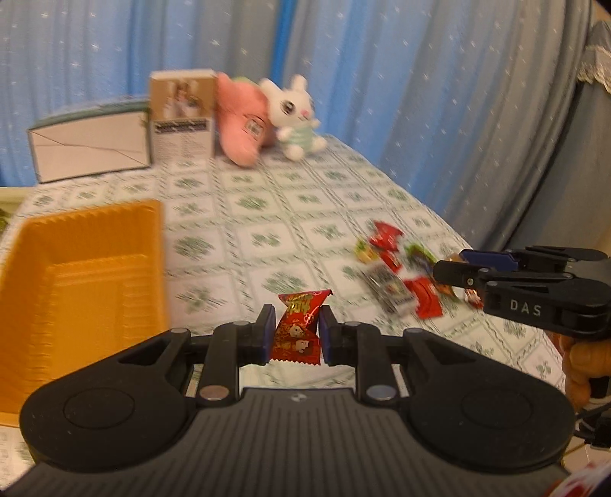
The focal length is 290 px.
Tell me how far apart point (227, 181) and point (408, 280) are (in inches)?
13.84

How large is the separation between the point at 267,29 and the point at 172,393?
2.581 ft

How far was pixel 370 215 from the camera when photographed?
1.614ft

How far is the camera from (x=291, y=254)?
0.385 meters

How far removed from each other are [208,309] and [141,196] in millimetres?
263

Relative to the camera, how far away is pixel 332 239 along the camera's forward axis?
422 millimetres

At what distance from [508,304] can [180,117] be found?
58.1 centimetres

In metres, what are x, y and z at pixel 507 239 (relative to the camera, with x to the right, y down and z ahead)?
(1.019, -0.013, 1.117)

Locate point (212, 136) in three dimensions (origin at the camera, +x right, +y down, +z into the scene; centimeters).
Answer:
(-17.7, -21.9, 54.7)

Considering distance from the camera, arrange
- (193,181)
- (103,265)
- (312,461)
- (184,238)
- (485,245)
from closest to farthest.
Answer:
(312,461) → (103,265) → (184,238) → (193,181) → (485,245)

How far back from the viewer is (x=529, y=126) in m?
0.789

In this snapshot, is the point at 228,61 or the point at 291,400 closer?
the point at 291,400

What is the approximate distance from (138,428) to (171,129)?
1.880 feet

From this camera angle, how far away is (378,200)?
533mm

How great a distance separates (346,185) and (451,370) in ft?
1.720

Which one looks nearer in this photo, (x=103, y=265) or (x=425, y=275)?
(x=103, y=265)

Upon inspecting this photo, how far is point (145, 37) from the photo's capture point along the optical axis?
0.603 metres

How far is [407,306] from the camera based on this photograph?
318 mm

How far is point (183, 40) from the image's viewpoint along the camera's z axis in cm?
61.3

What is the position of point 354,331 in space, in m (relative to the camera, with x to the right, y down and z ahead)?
(0.020, 0.033, 0.100)

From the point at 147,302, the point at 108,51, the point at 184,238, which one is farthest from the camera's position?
the point at 108,51

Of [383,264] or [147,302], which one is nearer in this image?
[147,302]

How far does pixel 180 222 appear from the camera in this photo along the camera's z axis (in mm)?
395
